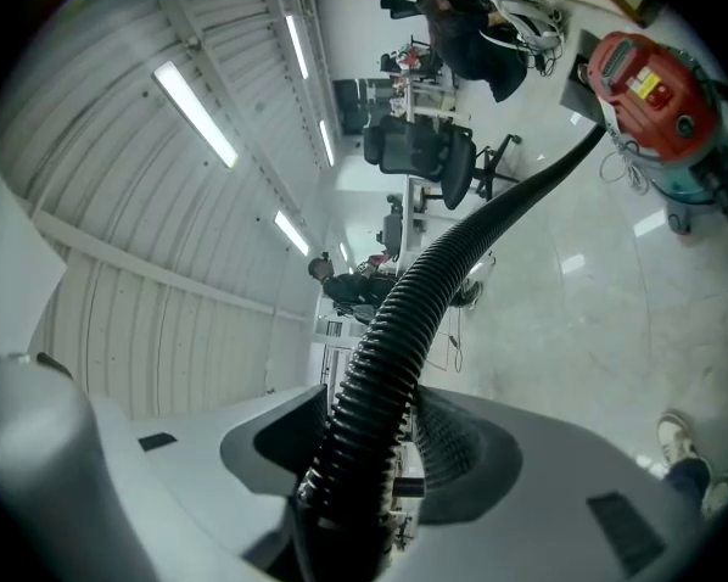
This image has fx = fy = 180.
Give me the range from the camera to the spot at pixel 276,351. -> Looks like 3340 mm.
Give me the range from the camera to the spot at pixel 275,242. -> Looks like 3048 mm.
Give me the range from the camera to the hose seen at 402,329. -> Looks like 99 mm.
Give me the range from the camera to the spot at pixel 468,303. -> Looks like 1631 mm.
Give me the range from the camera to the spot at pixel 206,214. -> Looks like 1608 mm.
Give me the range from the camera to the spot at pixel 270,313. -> Looks like 2872 mm.
